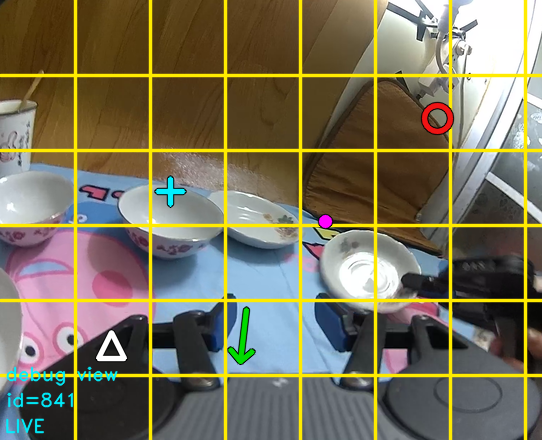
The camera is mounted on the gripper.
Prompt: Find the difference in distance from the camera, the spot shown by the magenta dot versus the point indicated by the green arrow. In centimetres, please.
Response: 27.2

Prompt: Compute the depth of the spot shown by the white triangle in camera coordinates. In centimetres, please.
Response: 6.8

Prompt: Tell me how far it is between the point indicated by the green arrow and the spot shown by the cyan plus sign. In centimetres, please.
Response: 16.5

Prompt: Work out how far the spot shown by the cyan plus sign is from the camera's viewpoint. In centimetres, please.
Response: 24.0

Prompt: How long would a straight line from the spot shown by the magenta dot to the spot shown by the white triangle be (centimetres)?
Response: 38.7

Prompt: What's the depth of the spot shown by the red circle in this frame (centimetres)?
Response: 49.3

